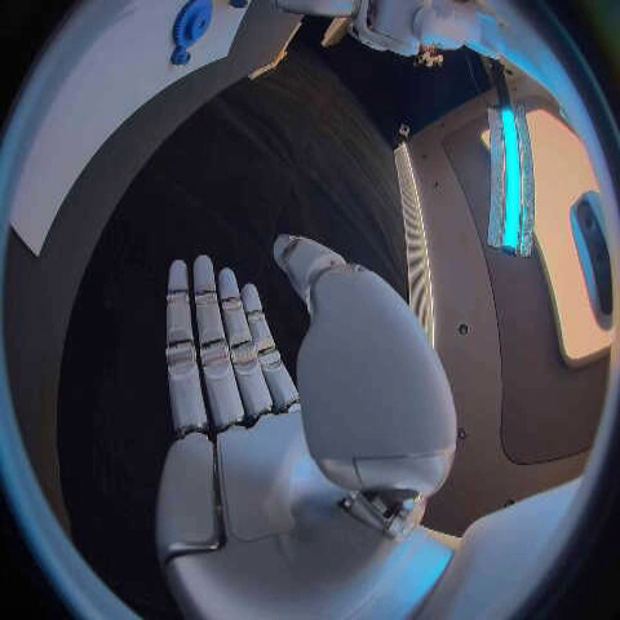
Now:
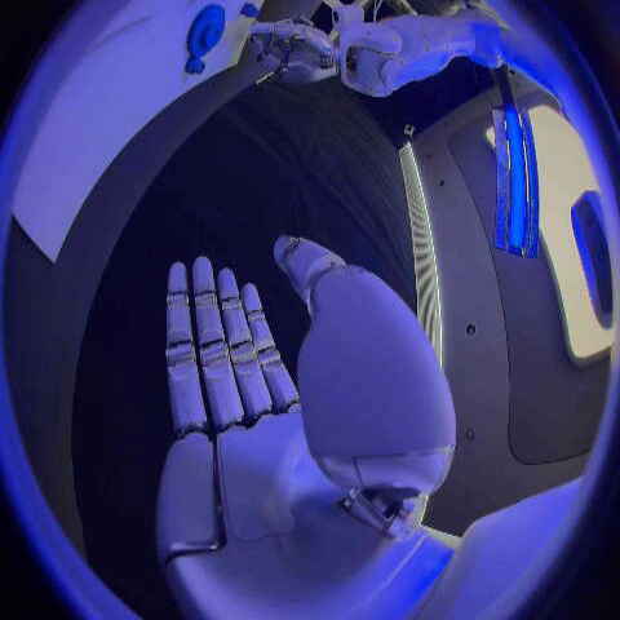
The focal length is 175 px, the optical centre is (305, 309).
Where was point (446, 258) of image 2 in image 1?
[439, 258]
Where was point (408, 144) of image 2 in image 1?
[403, 144]
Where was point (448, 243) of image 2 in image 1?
[442, 243]
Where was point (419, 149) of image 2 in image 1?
[414, 149]
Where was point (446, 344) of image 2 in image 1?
[439, 343]
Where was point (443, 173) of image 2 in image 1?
[438, 174]
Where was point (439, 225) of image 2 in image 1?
[433, 225]
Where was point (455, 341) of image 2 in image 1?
[448, 341]
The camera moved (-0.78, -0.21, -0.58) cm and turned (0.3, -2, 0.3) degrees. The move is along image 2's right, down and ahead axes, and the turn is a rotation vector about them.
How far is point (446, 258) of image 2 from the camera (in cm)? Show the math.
Same point in image 1: (439, 258)
Lens distortion: too large to triangulate
Depth: about 120.3 cm
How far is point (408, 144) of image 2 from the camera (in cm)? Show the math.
Same point in image 1: (403, 144)
Lens distortion: too large to triangulate
Depth: about 175.3 cm
